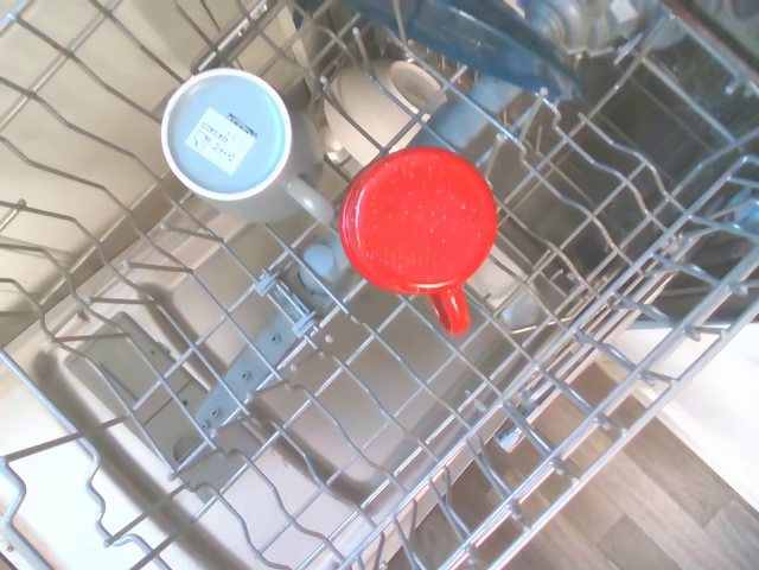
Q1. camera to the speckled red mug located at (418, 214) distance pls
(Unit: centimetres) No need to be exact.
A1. 38 centimetres

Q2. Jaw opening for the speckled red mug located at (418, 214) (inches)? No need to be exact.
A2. 3 inches

